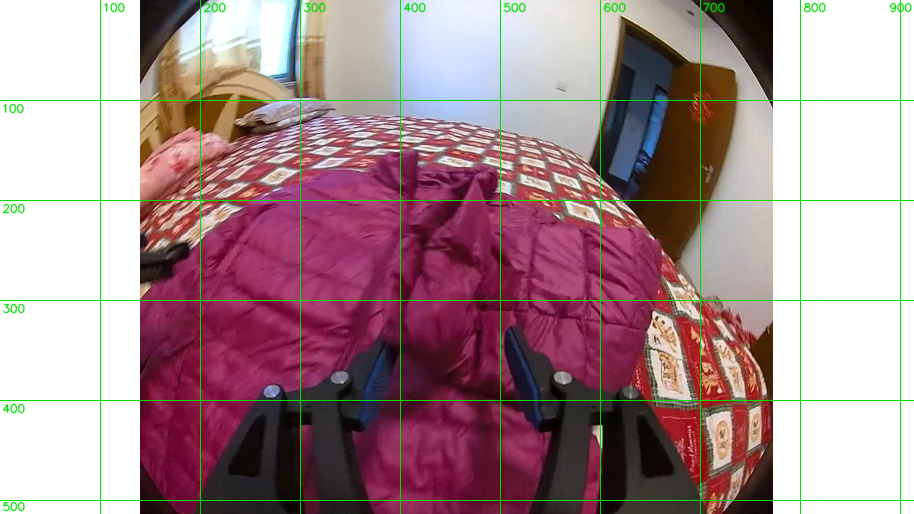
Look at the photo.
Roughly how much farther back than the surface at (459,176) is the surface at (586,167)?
41.7 cm
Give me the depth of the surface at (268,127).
87.4 cm
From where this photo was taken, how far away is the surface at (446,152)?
60.1 cm
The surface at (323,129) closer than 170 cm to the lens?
yes
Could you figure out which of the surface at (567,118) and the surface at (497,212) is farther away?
the surface at (567,118)
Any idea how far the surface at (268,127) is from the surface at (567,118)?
224.6 cm
